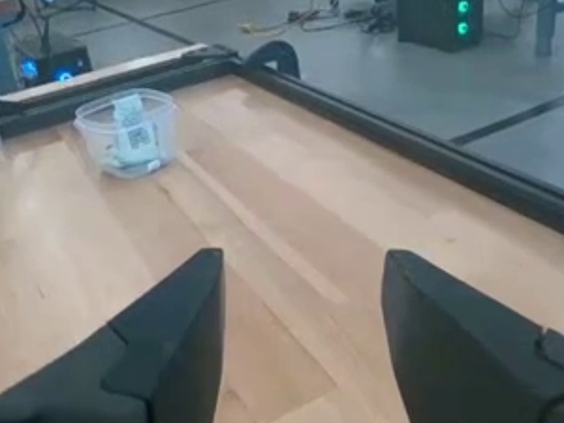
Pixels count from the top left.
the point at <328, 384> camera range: 0.319 m
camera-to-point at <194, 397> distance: 0.078 m
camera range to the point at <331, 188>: 0.499 m
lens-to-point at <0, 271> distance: 0.444 m
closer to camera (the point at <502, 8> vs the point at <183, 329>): The point at <183, 329>
